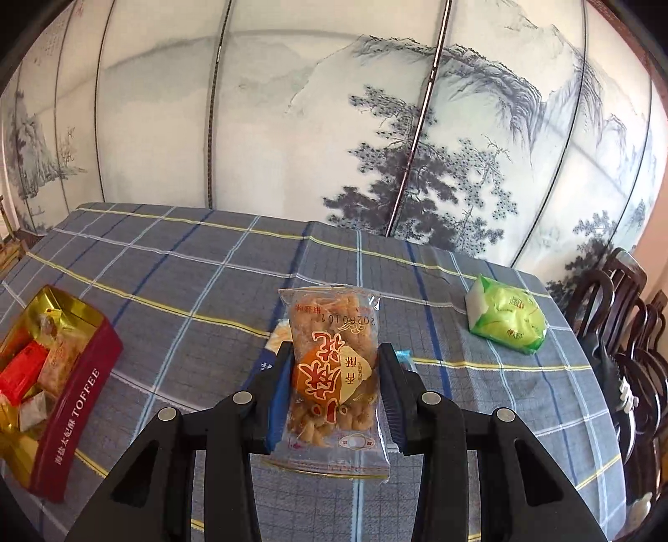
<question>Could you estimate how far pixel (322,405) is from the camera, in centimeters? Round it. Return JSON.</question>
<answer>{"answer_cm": 10}</answer>
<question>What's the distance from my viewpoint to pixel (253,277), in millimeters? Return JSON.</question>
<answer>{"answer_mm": 355}</answer>
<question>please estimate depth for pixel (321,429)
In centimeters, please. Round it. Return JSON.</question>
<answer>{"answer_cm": 9}</answer>
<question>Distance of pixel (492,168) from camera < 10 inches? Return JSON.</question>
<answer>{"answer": false}</answer>
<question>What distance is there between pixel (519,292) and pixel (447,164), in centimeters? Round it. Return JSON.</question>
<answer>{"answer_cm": 37}</answer>
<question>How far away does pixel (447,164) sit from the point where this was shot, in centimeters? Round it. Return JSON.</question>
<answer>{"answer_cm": 54}</answer>
